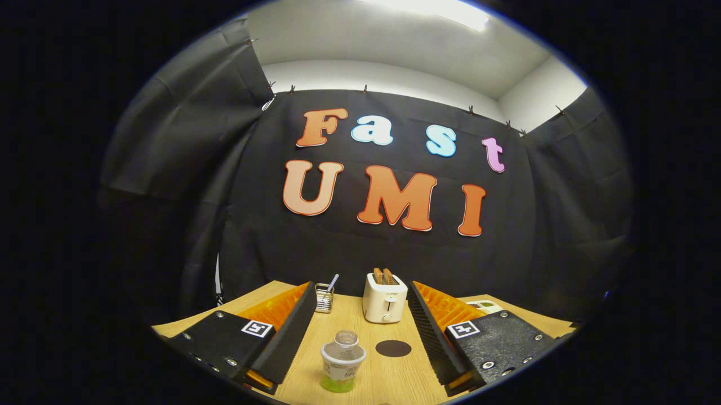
The spot at (459, 116) vs the spot at (284, 85), which is nearer the lens?
the spot at (459, 116)

Could you work out the distance between the spot at (284, 85) and the spot at (355, 81)?
~871 millimeters

Identify the one closer to the camera: the spot at (355, 81) or the spot at (335, 167).
the spot at (335, 167)

The spot at (508, 244) is how far from the spot at (459, 116)?
~1022 millimeters

